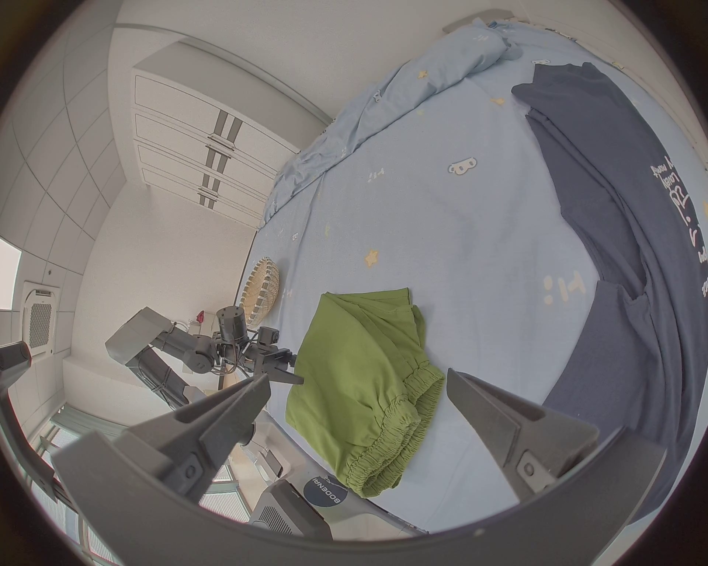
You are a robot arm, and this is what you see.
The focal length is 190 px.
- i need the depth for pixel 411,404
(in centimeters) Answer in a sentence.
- Along the camera's viewing axis, pixel 411,404 is 19.1 centimeters out.
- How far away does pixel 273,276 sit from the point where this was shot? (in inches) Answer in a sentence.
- In this image, the depth of pixel 273,276 is roughly 24.6 inches.
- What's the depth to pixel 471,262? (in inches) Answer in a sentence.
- Seen from the camera, pixel 471,262 lies at a depth of 9.0 inches.
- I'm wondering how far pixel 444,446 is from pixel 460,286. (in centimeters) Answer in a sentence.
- The 3D distance between pixel 460,286 and pixel 444,446 comes to 20.5 centimeters.
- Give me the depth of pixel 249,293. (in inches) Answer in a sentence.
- Seen from the camera, pixel 249,293 lies at a depth of 29.8 inches.
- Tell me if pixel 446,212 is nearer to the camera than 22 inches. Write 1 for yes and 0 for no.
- 1
